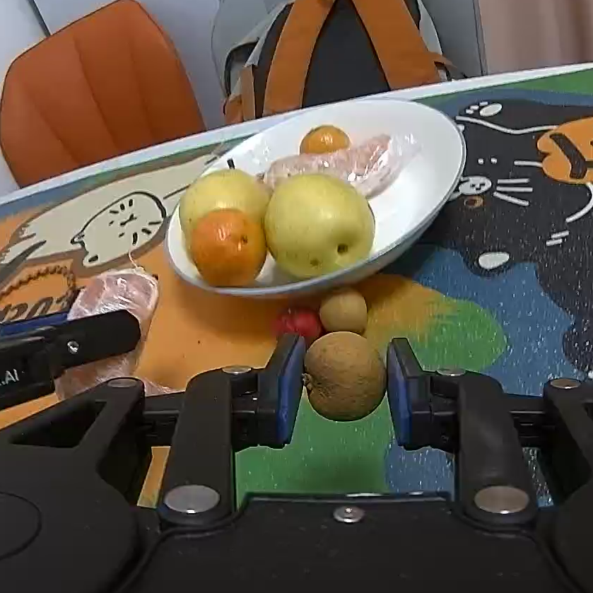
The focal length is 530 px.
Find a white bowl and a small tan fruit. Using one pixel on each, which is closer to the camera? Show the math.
White bowl: pixel (432, 150), depth: about 34.2 cm
Small tan fruit: pixel (344, 311), depth: about 26.5 cm
Depths: 26.5 < 34.2
Closer to the camera: small tan fruit
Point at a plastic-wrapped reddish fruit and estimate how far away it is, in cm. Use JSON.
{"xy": [118, 295], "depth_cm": 21.4}
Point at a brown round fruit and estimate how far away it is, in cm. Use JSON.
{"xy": [344, 377], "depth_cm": 13.0}
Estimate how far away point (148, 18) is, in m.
1.012
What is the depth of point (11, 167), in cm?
101.8
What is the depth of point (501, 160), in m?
0.357
